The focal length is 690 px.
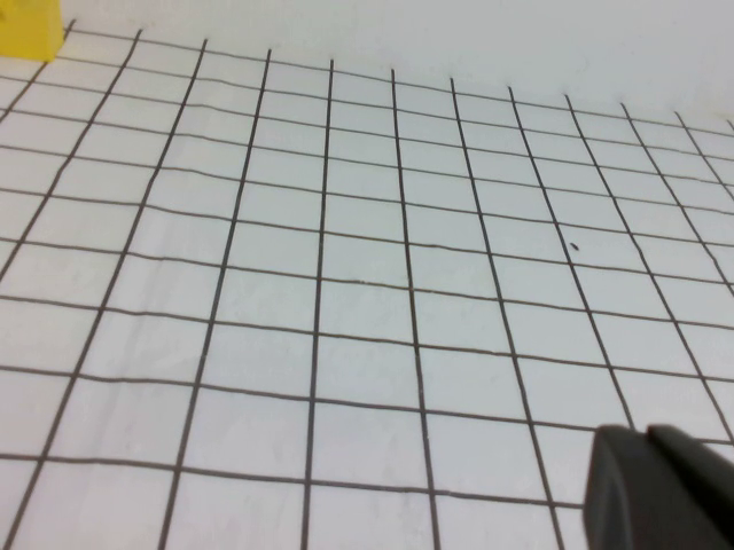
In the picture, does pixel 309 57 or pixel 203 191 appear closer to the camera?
pixel 203 191

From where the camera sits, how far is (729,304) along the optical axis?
445 millimetres

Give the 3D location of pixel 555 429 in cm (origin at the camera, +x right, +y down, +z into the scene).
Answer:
(9.8, 7.3, 34.5)

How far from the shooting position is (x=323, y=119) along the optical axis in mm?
505

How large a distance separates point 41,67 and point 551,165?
0.368 m

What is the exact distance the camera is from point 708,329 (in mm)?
423

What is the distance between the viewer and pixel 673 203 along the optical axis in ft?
1.698

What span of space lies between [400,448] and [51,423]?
0.497 feet

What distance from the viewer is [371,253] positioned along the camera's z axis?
41.1 centimetres

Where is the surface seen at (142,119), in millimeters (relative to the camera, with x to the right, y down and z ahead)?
(-142, -108, 459)

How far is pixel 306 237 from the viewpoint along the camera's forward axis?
41.0 centimetres

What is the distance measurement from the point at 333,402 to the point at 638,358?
181 mm

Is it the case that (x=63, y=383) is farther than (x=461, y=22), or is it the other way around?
(x=461, y=22)

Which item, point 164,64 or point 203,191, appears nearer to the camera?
point 203,191

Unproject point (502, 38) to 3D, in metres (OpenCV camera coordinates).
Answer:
(0.117, -0.199, 0.565)

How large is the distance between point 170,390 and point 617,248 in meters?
0.307

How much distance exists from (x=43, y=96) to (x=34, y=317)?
192mm

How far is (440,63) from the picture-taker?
1.892 ft

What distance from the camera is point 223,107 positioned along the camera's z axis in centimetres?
49.0

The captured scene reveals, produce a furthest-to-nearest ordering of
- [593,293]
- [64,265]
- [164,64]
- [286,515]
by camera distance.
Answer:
1. [164,64]
2. [593,293]
3. [64,265]
4. [286,515]

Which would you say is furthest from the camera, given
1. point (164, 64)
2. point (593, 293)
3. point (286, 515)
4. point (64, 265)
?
point (164, 64)

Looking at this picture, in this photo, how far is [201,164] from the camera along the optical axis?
0.439 m

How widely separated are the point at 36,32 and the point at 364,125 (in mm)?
230
